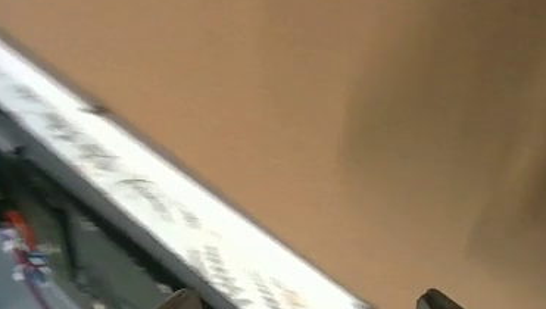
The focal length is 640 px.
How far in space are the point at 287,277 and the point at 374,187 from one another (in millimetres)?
80

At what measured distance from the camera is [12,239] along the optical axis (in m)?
0.559

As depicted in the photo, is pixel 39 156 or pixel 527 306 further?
pixel 39 156

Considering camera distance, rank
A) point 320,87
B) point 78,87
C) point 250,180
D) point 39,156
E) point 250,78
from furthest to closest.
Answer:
1. point 39,156
2. point 78,87
3. point 250,180
4. point 250,78
5. point 320,87

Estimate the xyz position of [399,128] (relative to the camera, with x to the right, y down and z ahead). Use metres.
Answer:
(0.038, -0.008, 0.192)

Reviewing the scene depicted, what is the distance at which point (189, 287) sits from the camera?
35.1 centimetres

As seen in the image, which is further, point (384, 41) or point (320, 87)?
point (320, 87)

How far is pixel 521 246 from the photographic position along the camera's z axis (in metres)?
0.177

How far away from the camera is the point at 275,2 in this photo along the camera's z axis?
0.690ft

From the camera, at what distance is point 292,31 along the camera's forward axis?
21.1cm

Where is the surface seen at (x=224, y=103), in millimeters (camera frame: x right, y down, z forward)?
(-18, -19, 253)

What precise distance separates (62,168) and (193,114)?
0.174m

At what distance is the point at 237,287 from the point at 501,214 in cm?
16.3

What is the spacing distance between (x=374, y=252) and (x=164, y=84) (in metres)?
0.118

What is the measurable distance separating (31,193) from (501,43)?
38.0 centimetres

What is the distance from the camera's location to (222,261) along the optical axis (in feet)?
1.013

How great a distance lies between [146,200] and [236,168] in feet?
0.307

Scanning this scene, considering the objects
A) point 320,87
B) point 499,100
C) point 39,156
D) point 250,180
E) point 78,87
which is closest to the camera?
point 499,100

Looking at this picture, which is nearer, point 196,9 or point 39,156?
point 196,9

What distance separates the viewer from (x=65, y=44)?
1.088 feet

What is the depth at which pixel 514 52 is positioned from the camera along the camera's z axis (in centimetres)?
15.6

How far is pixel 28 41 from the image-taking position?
14.26 inches

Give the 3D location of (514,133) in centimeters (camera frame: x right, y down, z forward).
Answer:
(6.3, -0.6, 16.4)
